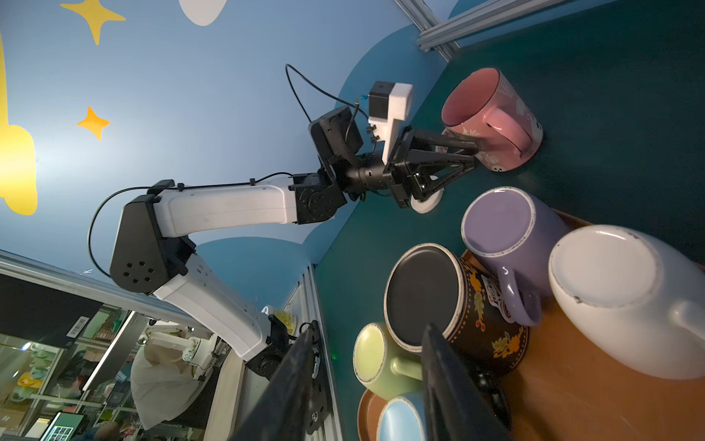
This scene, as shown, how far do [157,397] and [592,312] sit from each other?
1.76m

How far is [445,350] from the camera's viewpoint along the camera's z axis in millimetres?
83

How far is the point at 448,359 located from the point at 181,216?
0.36m

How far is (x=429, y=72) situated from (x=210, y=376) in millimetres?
1547

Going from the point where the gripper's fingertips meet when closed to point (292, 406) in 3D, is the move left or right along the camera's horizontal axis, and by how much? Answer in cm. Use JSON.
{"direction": "left", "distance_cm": 1.8}

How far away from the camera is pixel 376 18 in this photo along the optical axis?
0.60 metres

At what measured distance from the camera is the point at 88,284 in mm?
607

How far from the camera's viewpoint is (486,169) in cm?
40.1

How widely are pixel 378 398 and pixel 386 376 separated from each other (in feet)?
0.50

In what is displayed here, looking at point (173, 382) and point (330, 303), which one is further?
point (173, 382)

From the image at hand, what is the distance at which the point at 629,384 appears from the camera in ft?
0.62

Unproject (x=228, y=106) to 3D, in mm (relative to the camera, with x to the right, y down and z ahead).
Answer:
(-300, -224, 593)

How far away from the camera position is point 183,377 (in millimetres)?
1277

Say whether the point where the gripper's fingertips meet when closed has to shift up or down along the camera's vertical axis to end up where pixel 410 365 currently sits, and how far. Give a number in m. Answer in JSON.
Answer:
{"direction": "down", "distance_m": 0.101}

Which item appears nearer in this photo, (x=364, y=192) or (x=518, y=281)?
(x=518, y=281)

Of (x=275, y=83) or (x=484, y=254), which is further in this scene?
(x=275, y=83)

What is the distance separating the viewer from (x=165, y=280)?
13.06 inches

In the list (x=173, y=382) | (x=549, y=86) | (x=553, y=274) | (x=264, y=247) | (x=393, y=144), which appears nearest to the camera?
(x=553, y=274)

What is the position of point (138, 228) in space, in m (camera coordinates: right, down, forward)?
(-0.273, 0.027, 0.313)

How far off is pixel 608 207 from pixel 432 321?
21.4cm

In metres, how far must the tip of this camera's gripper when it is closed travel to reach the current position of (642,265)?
0.17

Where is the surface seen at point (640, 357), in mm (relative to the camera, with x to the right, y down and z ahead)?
(181, 89, 156)

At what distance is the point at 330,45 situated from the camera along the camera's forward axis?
23.59 inches

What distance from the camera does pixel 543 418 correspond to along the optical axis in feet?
0.72

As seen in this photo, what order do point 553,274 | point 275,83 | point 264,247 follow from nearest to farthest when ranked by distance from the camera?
point 553,274 → point 275,83 → point 264,247

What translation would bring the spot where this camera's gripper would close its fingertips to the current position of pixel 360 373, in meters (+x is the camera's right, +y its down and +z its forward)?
(0.007, 0.124, 0.181)

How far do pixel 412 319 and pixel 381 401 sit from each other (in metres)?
0.20
